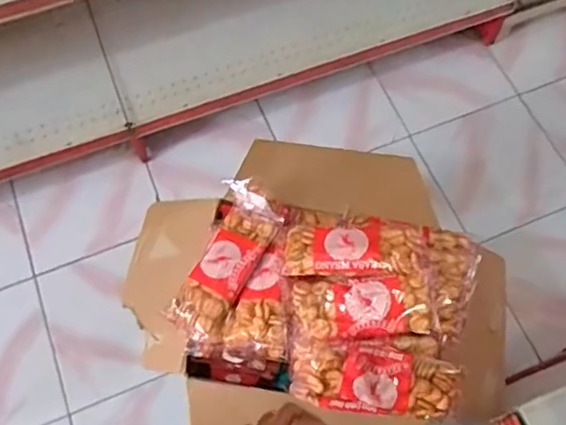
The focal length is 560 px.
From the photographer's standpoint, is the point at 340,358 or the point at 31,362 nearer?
the point at 340,358

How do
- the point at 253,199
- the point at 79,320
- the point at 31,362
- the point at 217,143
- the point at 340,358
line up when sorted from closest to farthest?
1. the point at 340,358
2. the point at 253,199
3. the point at 31,362
4. the point at 79,320
5. the point at 217,143

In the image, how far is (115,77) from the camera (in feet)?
3.75

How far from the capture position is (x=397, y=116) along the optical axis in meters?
1.31

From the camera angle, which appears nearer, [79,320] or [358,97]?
[79,320]

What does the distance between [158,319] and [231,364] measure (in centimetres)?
15.4

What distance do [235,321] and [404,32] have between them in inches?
33.22

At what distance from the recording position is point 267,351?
0.76 meters

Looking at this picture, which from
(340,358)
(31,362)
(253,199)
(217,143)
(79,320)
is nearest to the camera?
(340,358)

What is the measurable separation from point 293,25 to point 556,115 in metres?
0.76

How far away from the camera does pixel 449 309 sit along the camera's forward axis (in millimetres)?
718

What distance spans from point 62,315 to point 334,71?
31.72 inches

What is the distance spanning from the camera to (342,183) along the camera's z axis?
901 millimetres

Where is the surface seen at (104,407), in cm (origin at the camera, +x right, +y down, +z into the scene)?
(-34.0, 37.3, 106.0)

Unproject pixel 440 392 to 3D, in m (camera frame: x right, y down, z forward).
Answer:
(0.191, 0.217, 0.672)

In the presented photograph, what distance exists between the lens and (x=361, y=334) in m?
0.70

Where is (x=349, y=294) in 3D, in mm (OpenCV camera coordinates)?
(87, 107, 721)

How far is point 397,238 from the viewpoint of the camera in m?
0.73

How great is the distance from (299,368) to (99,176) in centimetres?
71.2

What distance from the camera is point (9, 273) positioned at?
1.27 metres

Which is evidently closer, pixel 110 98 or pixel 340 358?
pixel 340 358

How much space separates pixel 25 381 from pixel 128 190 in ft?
1.44

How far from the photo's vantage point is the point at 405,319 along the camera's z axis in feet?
2.28
